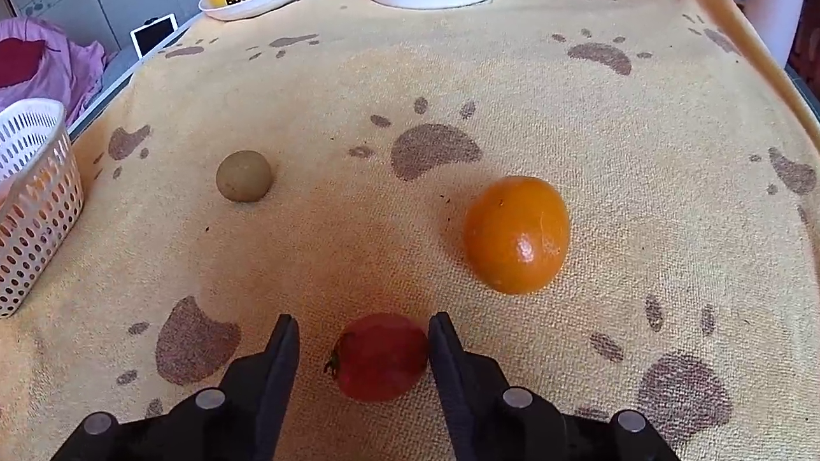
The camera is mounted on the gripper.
1. If a vertical crop line were drawn between the orange seen at (517, 225) and the small red tomato seen at (379, 356), which side, right or left, should you keep to retain the small red tomato seen at (379, 356)?
left
2. Spin the picture a full turn in its own plane. Which side of the small red tomato seen at (379, 356) is the orange seen at (517, 225) on then, right or left?
right
3. Which side of the basket seen at (39, 135) would you tap to send it away from the middle of the picture, left or right?
right
